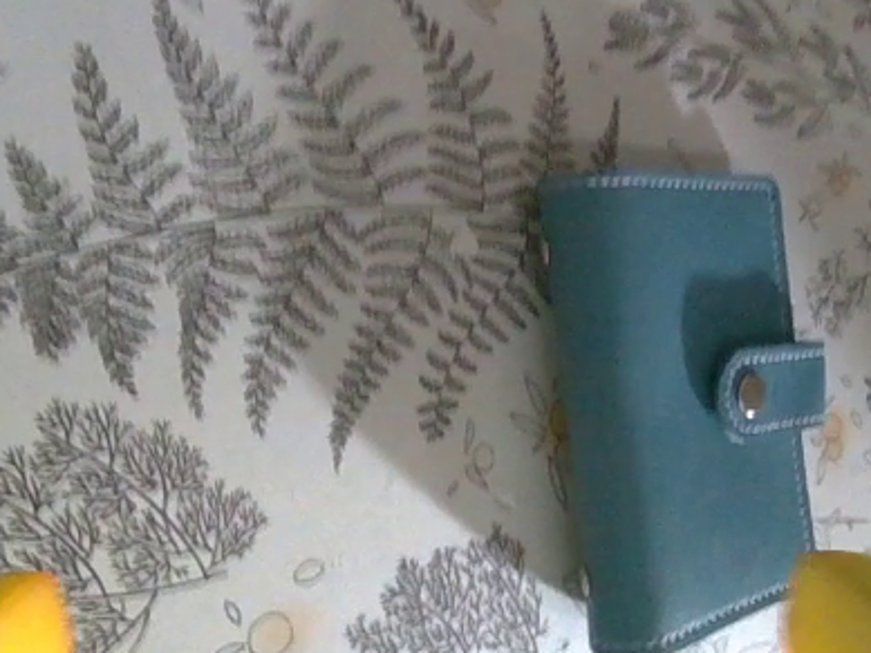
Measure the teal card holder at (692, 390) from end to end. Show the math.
Actual span ≈ 10.2 cm
Endpoints: (669, 175), (720, 626)
Span in the image = sqrt((720 - 669)^2 + (626 - 175)^2) = 454 px
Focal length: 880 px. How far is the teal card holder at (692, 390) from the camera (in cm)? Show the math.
Depth = focal length * actual span / span in the image = 880 * 10.2 / 454 = 19.8 cm
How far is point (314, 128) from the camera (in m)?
0.174
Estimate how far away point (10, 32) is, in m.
0.147
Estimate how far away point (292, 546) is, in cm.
17.0
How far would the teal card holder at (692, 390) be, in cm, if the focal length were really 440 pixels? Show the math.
Depth = focal length * actual span / span in the image = 440 * 10.2 / 454 = 9.9 cm
